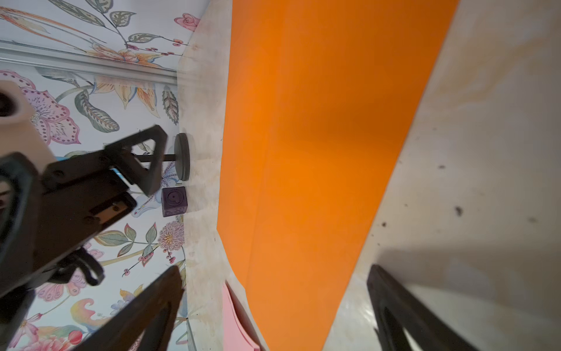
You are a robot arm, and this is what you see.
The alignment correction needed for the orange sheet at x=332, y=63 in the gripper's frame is 3.1 cm right and 8.8 cm up.
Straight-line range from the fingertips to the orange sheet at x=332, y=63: 10.9 cm.
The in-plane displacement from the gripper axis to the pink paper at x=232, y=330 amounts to 5.7 cm left and 21.1 cm down.
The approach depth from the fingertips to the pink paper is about 8.1 cm.
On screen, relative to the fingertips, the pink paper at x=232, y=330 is lower.
